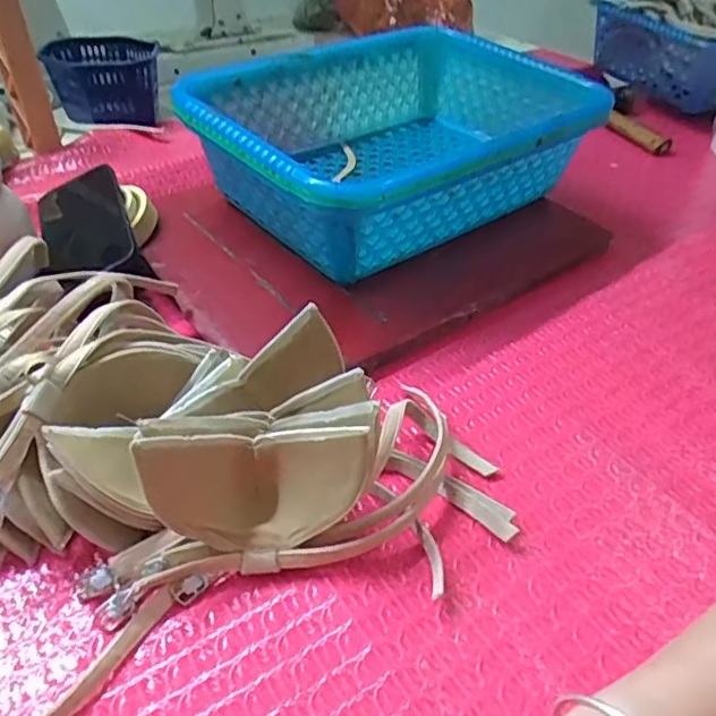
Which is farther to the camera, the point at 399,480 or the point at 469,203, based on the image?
the point at 469,203

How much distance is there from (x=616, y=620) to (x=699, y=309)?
0.326 meters

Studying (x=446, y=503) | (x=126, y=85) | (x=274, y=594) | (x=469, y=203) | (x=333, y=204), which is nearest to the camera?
(x=274, y=594)

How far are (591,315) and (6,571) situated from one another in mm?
473

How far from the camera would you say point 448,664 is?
0.322 m

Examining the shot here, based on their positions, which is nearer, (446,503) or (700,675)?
(700,675)

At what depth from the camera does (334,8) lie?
3.751ft

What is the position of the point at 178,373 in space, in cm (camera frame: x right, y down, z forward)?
(-11.4, 1.0, 40.1)

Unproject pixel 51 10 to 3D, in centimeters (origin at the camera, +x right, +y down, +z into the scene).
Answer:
(-36.7, -41.5, 75.5)

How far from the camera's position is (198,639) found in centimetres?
32.8

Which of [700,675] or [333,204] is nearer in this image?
[700,675]

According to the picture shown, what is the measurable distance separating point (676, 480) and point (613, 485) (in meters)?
0.043

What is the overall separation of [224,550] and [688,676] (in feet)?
0.743

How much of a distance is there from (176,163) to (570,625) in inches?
23.14

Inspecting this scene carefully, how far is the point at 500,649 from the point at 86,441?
0.246 metres

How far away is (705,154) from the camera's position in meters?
0.788

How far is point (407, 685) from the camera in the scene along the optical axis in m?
0.312

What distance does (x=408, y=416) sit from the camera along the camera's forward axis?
0.438 m

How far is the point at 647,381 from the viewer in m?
0.489

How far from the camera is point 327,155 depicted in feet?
2.288

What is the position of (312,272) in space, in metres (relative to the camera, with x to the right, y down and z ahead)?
(-0.039, -0.073, 0.540)

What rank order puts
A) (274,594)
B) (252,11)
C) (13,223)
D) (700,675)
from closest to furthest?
(700,675)
(274,594)
(13,223)
(252,11)

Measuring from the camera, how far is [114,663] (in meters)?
0.315
